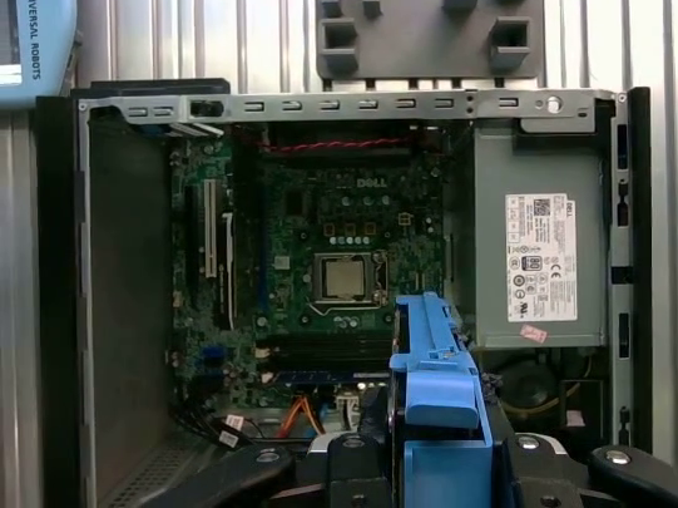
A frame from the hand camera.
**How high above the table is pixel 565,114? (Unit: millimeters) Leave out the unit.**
168

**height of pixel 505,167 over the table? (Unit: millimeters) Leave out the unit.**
155

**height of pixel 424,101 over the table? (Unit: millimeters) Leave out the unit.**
170

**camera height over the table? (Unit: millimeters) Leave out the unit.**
457

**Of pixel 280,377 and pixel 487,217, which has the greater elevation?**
pixel 487,217

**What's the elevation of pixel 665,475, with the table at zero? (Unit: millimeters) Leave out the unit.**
359

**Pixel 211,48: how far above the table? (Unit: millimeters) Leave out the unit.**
0

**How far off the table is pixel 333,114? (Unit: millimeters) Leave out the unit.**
171

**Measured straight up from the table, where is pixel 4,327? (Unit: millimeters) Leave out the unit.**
0

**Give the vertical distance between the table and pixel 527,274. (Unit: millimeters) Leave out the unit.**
155

